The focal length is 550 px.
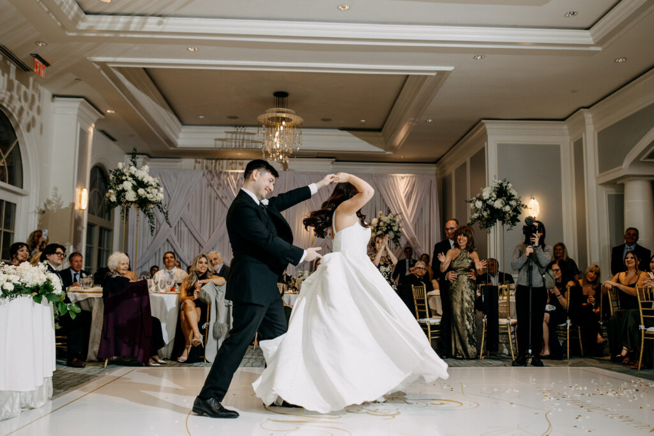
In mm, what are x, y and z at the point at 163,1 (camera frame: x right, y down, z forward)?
(-1747, -2309, 5902)

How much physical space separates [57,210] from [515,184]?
7.51m

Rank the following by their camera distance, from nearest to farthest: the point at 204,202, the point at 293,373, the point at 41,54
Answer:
the point at 293,373 < the point at 41,54 < the point at 204,202

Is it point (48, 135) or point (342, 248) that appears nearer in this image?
point (342, 248)

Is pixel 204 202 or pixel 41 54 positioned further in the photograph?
pixel 204 202

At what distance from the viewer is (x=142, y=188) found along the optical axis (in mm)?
7844

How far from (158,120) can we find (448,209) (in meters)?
6.44

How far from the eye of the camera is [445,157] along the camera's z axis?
39.9ft

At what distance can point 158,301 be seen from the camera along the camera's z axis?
6.62m

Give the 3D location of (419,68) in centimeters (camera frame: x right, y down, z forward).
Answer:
(122, -195, 724)

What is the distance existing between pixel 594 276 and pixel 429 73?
3876 millimetres

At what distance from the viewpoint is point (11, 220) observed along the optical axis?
7.75m

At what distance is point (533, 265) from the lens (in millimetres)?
6199

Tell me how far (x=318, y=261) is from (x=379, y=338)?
6.11m

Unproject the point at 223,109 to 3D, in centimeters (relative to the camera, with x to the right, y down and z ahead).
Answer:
(-185, -193, 985)

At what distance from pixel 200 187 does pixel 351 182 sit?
27.2 feet

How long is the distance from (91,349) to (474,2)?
222 inches

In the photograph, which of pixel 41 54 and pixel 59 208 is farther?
pixel 59 208

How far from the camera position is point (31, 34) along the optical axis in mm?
6449

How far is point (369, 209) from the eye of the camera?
40.1 ft

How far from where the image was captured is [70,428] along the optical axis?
318cm

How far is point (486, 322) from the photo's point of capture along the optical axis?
22.9ft

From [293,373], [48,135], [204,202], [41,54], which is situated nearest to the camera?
[293,373]
